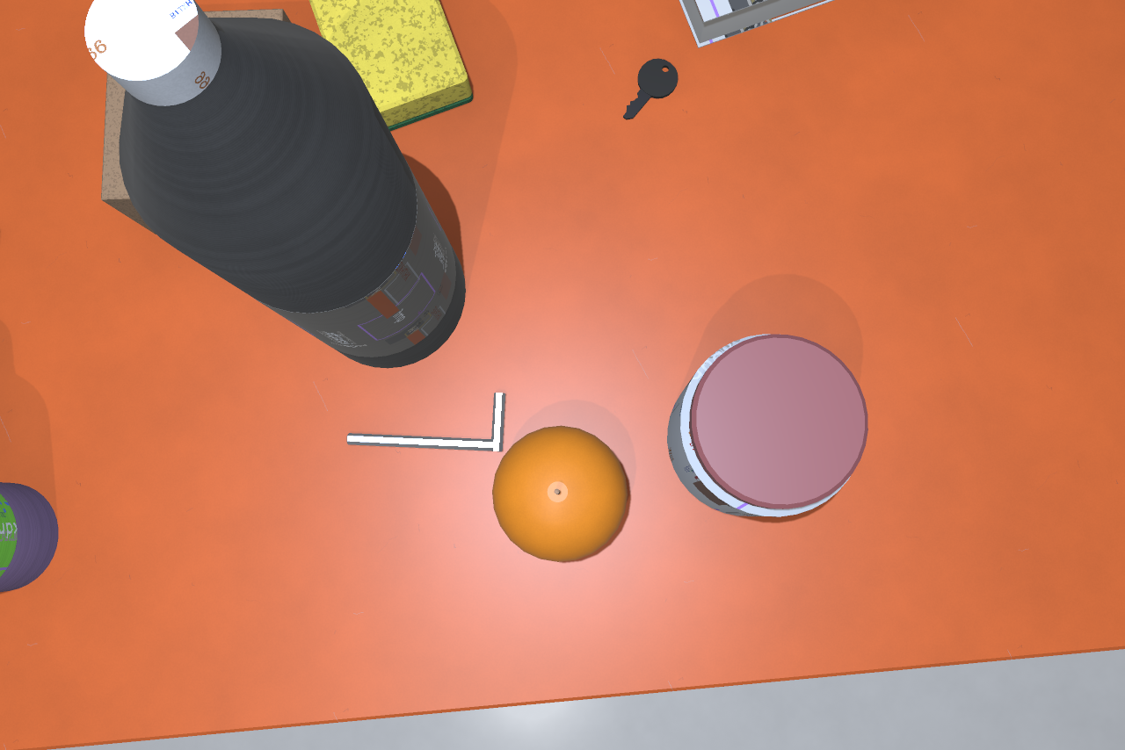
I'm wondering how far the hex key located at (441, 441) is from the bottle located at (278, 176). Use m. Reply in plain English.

Going straight from the bottle located at (278, 176) to the hex key located at (441, 441) covers 0.26m.

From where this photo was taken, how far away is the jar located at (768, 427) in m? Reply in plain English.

The depth at the jar located at (768, 427) is 0.44m.

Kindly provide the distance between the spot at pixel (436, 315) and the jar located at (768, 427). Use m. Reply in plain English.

From the spot at pixel (436, 315) to the jar located at (768, 427) it is 0.18m.

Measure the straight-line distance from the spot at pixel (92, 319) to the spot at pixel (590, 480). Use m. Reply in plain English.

The spot at pixel (590, 480) lies at a distance from the spot at pixel (92, 319) of about 0.31m.

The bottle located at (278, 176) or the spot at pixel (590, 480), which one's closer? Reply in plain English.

Of the spot at pixel (590, 480) and the bottle located at (278, 176), nearest the camera position is the bottle located at (278, 176).

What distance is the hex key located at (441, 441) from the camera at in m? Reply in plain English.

From where the picture was taken, the hex key located at (441, 441) is about 0.55m away.

